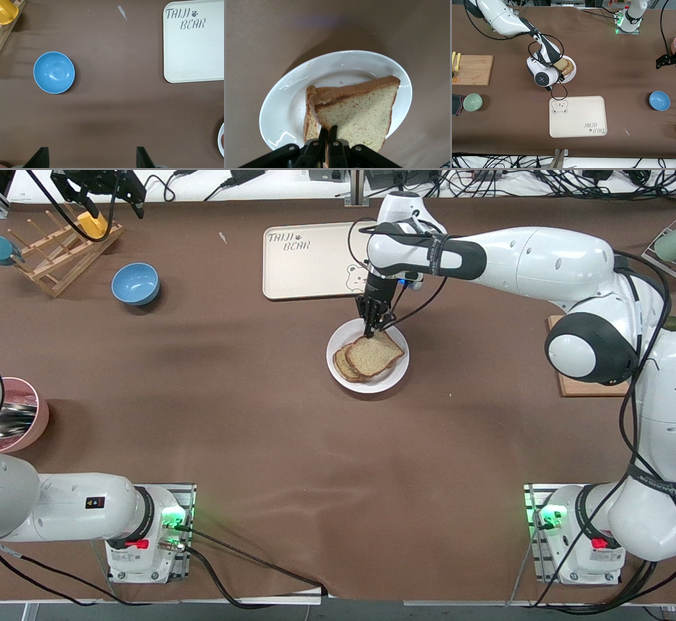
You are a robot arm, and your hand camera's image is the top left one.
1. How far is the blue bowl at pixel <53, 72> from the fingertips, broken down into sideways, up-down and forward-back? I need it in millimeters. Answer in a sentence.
The TCP reaches the blue bowl at pixel <53, 72> after a tool-frame translation of 159 millimetres to the left, 104 millimetres up and 360 millimetres forward.
